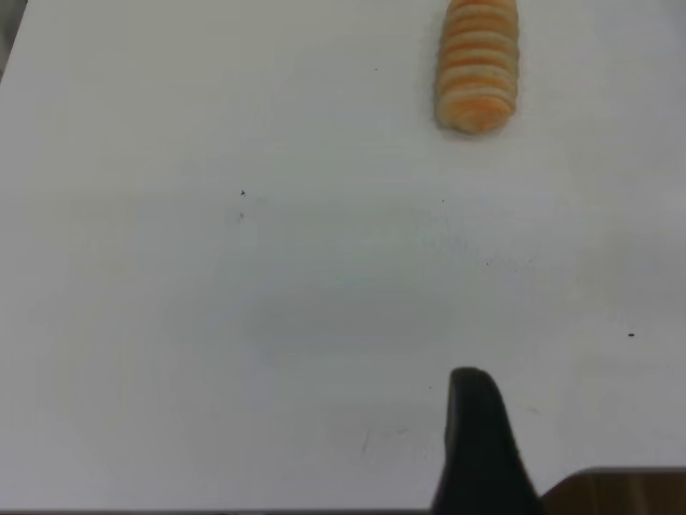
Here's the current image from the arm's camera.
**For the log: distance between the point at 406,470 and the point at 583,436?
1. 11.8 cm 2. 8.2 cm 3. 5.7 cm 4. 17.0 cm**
1

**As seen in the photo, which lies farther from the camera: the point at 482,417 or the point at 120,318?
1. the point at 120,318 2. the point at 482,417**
1

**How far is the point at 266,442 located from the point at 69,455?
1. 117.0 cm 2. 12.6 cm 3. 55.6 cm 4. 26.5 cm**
2

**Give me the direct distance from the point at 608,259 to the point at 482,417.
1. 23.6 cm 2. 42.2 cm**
2

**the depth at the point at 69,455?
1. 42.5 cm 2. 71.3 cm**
1

